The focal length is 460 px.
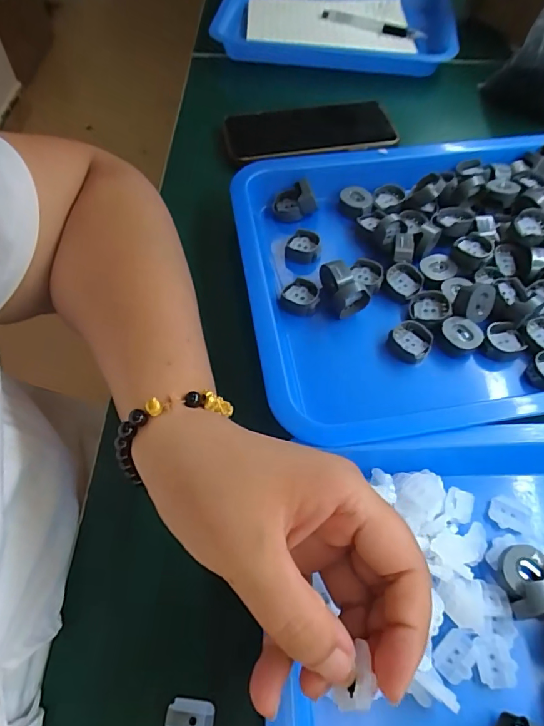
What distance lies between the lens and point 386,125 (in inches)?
17.72

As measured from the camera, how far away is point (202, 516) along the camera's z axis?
170 millimetres

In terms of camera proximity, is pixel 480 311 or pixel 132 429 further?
pixel 480 311

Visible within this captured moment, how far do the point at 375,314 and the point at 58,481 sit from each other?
23.9 cm

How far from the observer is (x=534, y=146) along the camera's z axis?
39.6cm

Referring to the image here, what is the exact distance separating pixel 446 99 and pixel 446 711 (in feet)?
1.80

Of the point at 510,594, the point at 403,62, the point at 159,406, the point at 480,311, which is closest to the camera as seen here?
the point at 159,406

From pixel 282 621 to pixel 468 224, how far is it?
0.32 meters

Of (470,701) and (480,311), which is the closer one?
(470,701)

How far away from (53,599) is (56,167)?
0.869 ft

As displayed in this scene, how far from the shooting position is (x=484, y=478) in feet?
0.90

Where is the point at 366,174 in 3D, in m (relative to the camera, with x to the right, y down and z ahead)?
(0.081, -0.162, 0.390)

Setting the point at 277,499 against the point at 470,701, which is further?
the point at 470,701

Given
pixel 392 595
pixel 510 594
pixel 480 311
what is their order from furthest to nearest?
pixel 480 311 → pixel 510 594 → pixel 392 595

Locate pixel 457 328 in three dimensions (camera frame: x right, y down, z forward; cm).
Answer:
(12.9, -2.4, 31.7)

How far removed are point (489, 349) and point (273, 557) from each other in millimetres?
226

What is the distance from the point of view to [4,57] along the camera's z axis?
143.5 cm

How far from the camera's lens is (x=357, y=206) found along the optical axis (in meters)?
0.39

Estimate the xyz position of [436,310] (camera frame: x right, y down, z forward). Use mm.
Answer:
(119, -38, 329)

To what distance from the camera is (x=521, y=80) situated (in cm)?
44.2

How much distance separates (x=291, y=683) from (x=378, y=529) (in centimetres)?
10.7

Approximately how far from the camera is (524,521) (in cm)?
25.9

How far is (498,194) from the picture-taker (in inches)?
14.51
